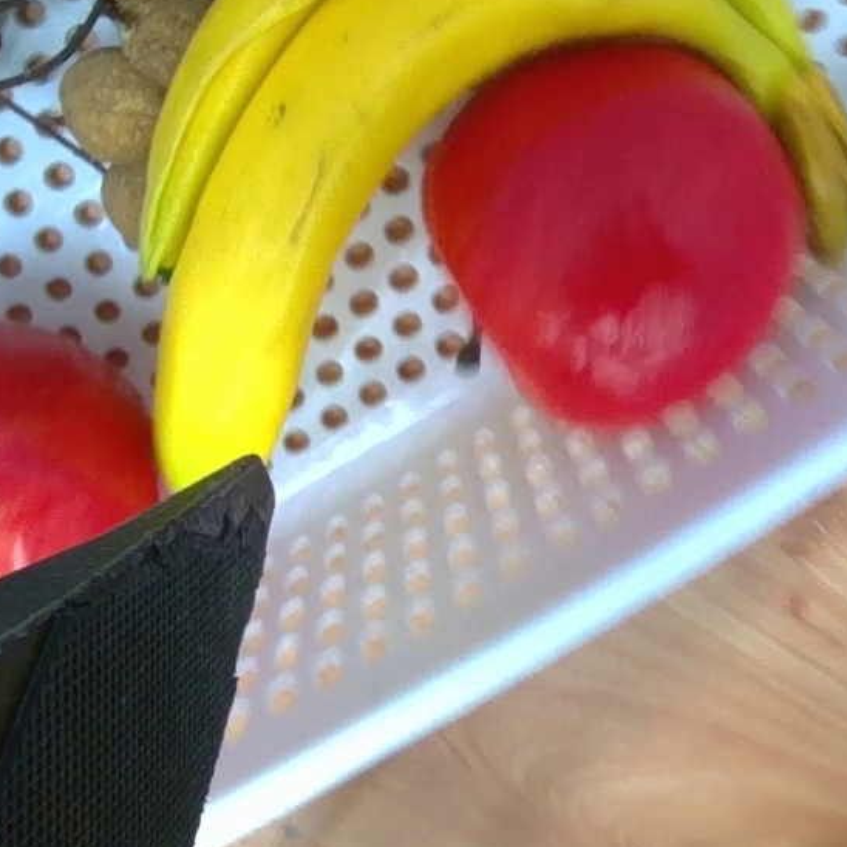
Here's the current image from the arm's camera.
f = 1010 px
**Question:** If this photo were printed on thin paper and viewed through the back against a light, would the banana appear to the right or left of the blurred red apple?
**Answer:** right

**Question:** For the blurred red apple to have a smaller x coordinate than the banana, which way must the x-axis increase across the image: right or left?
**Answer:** left

